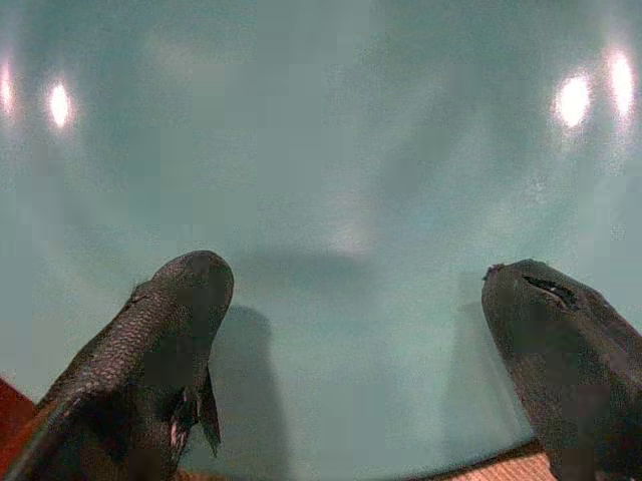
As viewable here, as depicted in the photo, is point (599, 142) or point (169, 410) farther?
point (599, 142)

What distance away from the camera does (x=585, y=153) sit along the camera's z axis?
11.3cm

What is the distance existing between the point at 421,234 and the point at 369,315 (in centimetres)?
2.7

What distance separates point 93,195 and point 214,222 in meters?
0.038

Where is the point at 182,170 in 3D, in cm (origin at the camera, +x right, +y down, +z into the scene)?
(-4.3, -2.1, 12.4)

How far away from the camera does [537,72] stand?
0.394 ft

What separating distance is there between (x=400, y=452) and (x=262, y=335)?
0.144 feet

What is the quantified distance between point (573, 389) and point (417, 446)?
0.039 metres

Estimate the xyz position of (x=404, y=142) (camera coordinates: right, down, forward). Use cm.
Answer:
(2.4, -2.9, 12.0)

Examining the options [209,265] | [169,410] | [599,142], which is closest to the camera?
[169,410]

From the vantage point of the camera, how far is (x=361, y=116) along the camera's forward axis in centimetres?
12.2

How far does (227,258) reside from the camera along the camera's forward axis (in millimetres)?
116

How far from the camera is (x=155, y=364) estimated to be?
0.065 meters

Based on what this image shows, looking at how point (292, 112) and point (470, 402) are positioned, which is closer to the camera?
point (470, 402)

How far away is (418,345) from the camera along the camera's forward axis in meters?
0.104

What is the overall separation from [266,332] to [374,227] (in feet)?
0.135

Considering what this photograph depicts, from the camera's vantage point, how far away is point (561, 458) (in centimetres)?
7.2

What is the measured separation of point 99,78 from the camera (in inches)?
5.07

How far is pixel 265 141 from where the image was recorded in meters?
0.124

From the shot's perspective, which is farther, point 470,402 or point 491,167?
point 491,167

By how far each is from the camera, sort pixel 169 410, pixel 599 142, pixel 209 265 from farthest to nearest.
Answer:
pixel 599 142, pixel 209 265, pixel 169 410

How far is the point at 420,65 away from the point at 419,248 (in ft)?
0.184

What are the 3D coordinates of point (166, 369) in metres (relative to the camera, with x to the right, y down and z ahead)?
(-0.026, 0.022, 0.068)
